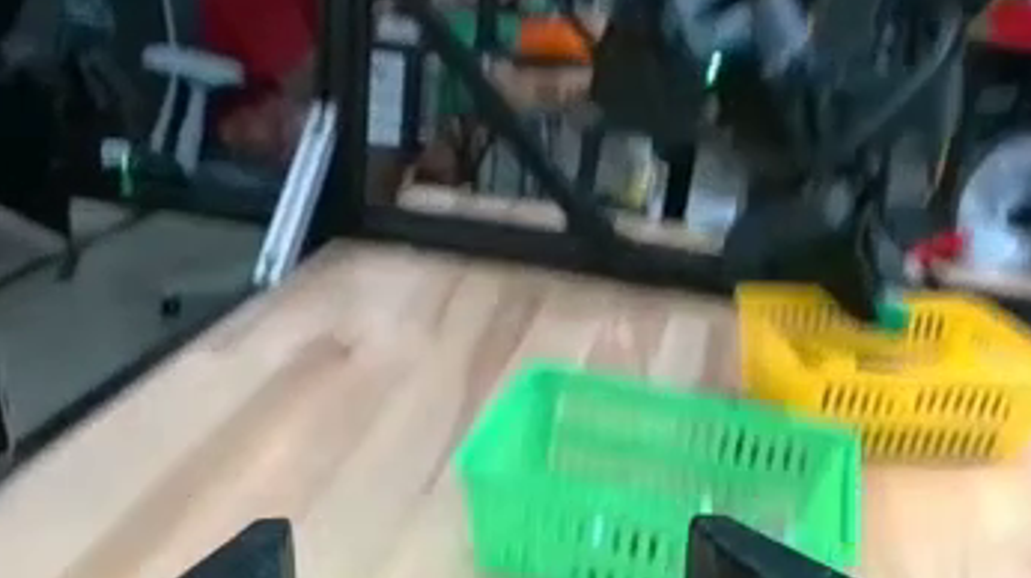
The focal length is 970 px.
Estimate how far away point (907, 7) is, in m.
0.49
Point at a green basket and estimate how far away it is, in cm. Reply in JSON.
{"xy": [600, 457], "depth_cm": 46.7}
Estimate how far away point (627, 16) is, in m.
0.48
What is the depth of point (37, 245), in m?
3.31
